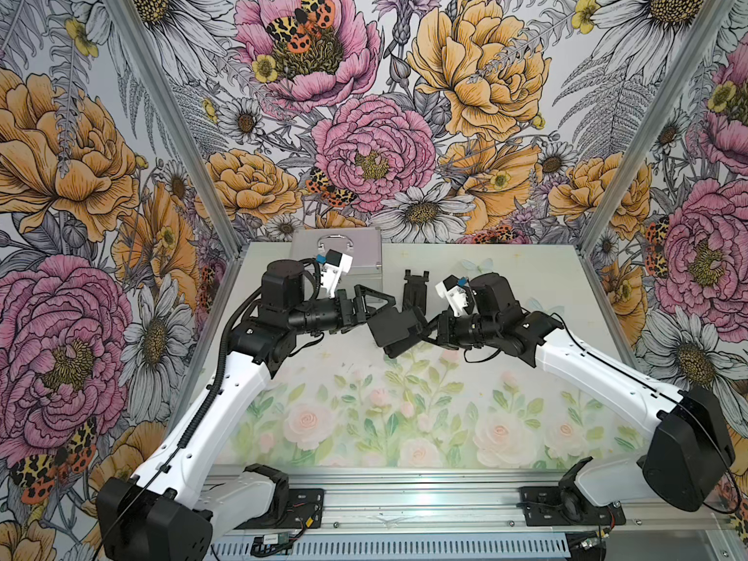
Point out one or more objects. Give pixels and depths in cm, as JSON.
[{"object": "black folded phone stand front", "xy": [415, 292], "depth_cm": 102.9}, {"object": "aluminium front rail", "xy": [234, 496], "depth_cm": 55.0}, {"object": "small green circuit board", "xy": [280, 540], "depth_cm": 71.5}]
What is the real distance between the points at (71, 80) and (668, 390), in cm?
104.3
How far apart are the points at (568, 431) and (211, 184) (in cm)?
115.5
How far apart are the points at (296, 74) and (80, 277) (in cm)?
61.4
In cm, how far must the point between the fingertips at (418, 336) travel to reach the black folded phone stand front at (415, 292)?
25.7
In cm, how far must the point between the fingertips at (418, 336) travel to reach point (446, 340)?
11.0
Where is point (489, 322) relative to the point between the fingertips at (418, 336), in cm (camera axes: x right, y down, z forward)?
12.0, -4.3, -11.7
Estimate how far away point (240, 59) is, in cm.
83.8
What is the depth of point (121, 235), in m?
0.763
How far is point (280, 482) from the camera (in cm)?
66.8
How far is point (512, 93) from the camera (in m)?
0.901
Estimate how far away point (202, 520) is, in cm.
42.4
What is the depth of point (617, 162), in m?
1.044
